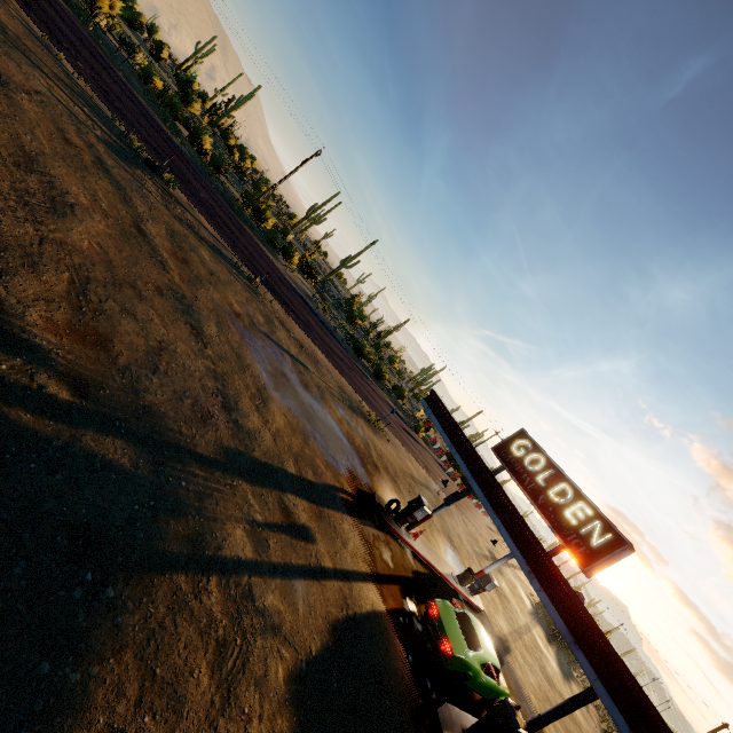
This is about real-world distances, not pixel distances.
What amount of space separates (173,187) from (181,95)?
31.3m

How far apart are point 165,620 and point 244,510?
2874mm

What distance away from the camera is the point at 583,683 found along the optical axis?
3478cm

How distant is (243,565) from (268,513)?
5.68 feet

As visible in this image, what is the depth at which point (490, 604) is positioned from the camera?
2331cm

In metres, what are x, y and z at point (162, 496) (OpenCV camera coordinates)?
(-3.51, 2.23, 6.29)

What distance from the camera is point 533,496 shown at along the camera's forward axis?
12.7 meters

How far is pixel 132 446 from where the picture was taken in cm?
642

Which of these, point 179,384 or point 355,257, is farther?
point 355,257

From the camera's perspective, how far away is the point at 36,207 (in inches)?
319

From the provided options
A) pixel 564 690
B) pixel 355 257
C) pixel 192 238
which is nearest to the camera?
pixel 192 238

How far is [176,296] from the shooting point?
11.4 metres

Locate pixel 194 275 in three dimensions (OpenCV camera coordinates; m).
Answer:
(-6.34, -3.35, 13.48)

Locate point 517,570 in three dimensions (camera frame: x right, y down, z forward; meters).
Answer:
(17.73, 24.07, 43.16)

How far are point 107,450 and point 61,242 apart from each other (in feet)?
17.6

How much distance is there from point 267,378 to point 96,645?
31.9ft

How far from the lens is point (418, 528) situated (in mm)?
19250

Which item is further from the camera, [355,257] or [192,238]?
[355,257]

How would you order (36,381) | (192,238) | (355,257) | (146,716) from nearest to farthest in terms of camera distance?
(146,716) → (36,381) → (192,238) → (355,257)

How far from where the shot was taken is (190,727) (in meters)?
4.57

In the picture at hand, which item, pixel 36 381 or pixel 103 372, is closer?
pixel 36 381

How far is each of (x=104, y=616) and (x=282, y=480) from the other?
554 cm

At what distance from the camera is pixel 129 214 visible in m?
11.9
